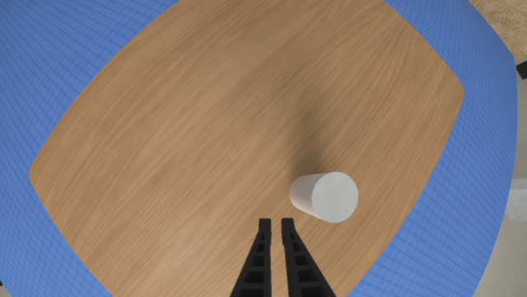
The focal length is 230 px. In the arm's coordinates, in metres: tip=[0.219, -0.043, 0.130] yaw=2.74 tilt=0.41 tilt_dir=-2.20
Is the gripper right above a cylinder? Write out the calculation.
Cylinder: at (325, 195)
Spot straight below the gripper: (264, 210)
Offset right in the picture ≈ 0.032 m
Offset up in the picture ≈ 0.017 m
Picture right, in the arm's axes = (cos(yaw), sin(yaw)) = (cos(2.74), sin(2.74)) = (-0.920, 0.391)
Picture up, in the arm's axes = (-sin(yaw), cos(yaw)) = (-0.391, -0.920)
Move = offset right · picture right + offset up · picture up = 0.032 · (-0.920, 0.391) + 0.017 · (-0.391, -0.920) = (-0.036, -0.003) m
Target = tip + move = (0.219, -0.043) + (-0.036, -0.003) = (0.183, -0.046) m
Distance to move = √((-0.036)² + (-0.003)²) = 0.036 m
Lined up (within 0.02 m)? 0.036 ≥ 0.02, so no
